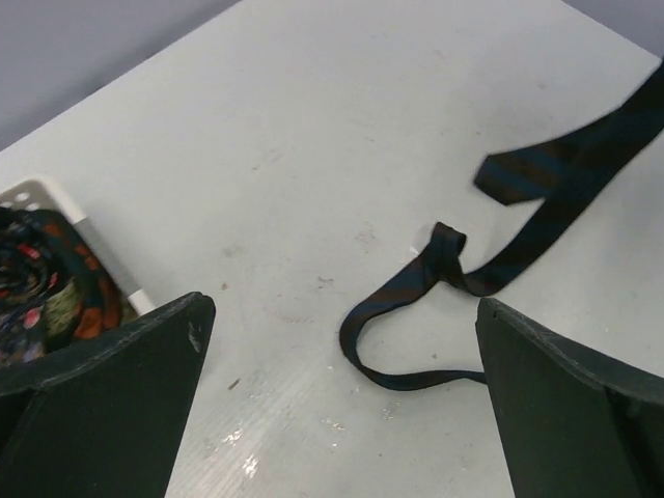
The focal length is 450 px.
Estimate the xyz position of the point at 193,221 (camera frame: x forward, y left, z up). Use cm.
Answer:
(46.9, 14.1, 2.8)

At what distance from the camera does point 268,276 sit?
1.470ft

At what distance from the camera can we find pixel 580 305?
0.452m

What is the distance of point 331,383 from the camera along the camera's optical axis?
1.335 ft

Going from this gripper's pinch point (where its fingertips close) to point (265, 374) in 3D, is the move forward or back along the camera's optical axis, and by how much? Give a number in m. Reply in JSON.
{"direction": "forward", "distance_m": 0.259}

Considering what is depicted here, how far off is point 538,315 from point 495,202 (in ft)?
0.443

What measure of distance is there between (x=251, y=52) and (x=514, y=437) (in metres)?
0.570

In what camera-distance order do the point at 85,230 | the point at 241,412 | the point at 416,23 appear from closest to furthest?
1. the point at 85,230
2. the point at 241,412
3. the point at 416,23

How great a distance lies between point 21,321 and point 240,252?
7.57 inches

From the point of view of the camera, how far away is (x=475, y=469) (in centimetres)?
38.1

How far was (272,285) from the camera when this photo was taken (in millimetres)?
444

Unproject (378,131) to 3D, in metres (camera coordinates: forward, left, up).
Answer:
(0.533, -0.056, 0.140)

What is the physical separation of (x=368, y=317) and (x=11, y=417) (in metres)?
0.376

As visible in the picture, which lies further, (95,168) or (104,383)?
(95,168)

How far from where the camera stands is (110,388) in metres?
0.092

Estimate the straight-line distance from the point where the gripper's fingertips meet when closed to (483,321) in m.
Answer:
0.046

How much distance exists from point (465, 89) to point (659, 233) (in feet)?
0.949

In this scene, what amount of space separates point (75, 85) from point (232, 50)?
18.5 cm

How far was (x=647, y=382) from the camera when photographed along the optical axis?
3.00 inches

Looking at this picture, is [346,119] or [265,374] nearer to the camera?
[265,374]

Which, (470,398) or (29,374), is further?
(470,398)

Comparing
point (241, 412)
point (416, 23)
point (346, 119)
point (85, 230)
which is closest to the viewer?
point (85, 230)

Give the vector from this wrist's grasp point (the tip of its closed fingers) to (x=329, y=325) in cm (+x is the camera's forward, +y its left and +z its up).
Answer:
(28.1, 0.5, -5.4)

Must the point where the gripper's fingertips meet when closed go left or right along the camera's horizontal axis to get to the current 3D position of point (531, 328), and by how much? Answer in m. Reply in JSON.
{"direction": "right", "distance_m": 0.045}

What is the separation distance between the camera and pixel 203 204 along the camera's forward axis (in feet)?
1.568

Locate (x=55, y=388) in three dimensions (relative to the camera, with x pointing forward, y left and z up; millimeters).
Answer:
(77, 46, -23)

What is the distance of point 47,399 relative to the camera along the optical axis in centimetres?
7.5
